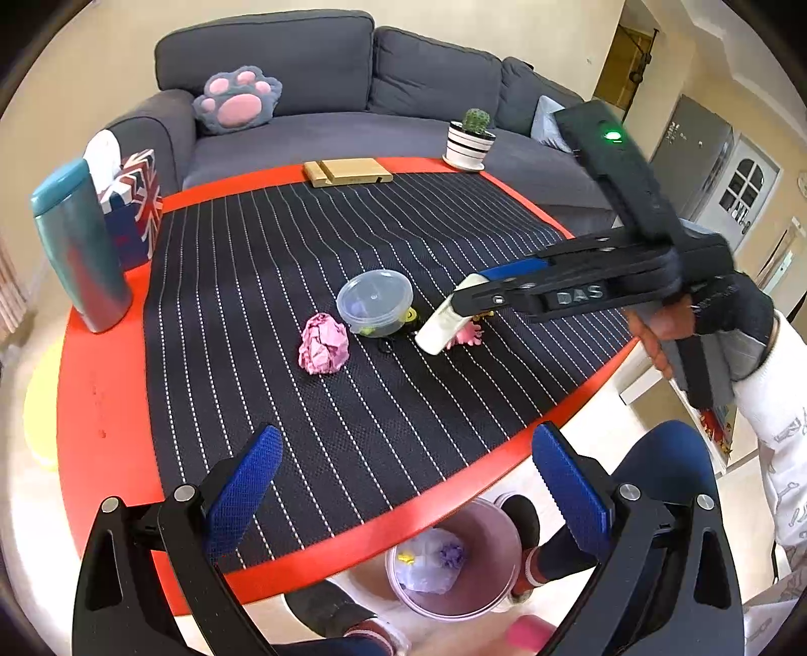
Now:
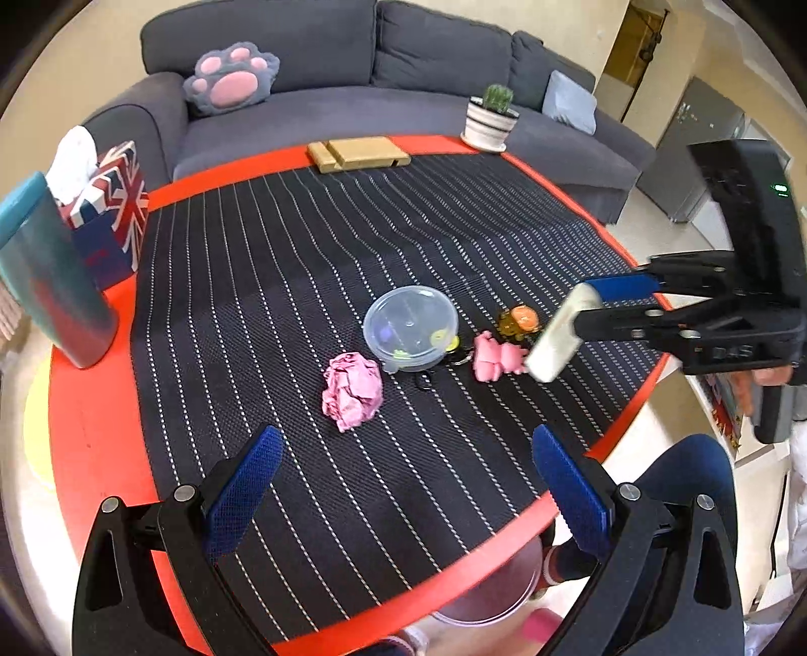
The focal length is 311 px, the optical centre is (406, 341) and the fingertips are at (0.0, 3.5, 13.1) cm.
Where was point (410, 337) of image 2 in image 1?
[373, 308]
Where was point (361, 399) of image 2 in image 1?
[328, 346]
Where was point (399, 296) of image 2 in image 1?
[368, 277]
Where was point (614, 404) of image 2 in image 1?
[571, 380]
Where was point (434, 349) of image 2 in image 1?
[391, 315]
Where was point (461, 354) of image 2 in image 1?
[418, 325]
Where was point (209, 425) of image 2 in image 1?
[205, 378]
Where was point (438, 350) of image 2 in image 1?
[395, 316]
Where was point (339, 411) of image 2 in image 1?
[310, 357]
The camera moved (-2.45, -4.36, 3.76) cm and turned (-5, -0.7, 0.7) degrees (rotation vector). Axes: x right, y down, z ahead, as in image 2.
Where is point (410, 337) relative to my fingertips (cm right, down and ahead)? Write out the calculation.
Match in image 1: (373, 308)
Lens distortion: small
With the camera's turn undone = (373, 308) rotated by (5, 0.7, -0.7) degrees = (376, 281)
Shift in y = 281 - 337 = -56 px
Pixels from centre = 281 - 341 = -60 px
Depth = (focal length * move down - pixels from centre * move ahead) / shift = (311 * (-4.36) - (-60) * 3.76) / (-56) = (-1355.96 - (-225.6)) / (-56) = -1130.36 / (-56) = 20.2 cm
Right of the camera = (x - centre x) * depth / focal length = (410 - 406) * 20.2 / 311 = 0.3 cm
Down from the camera = (y - centre y) * depth / focal length = (337 - 341) * 20.2 / 311 = -0.3 cm
Offset = (right, down, depth) - fingertips = (0.3, -0.3, 20.2) - (0.0, 3.5, 13.1) = (0.3, -3.8, 7.1) cm
Between the fingers? no
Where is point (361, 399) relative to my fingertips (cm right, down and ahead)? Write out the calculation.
Match in image 1: (328, 346)
Lens distortion: small
With the camera's turn undone = (328, 346) rotated by (5, 0.7, -0.7) degrees = (332, 320)
Shift in y = 320 - 399 = -79 px
Pixels from centre = 320 - 341 = -21 px
Depth = (focal length * move down - pixels from centre * move ahead) / shift = (311 * (-4.36) - (-21) * 3.76) / (-79) = (-1355.96 - (-78.96)) / (-79) = -1277 / (-79) = 16.2 cm
Right of the camera = (x - centre x) * depth / focal length = (361 - 406) * 16.2 / 311 = -2.3 cm
Down from the camera = (y - centre y) * depth / focal length = (399 - 341) * 16.2 / 311 = 3.0 cm
Offset = (right, down, depth) - fingertips = (-2.3, 3.0, 16.2) - (0.0, 3.5, 13.1) = (-2.3, -0.5, 3.1) cm
Between the fingers? no
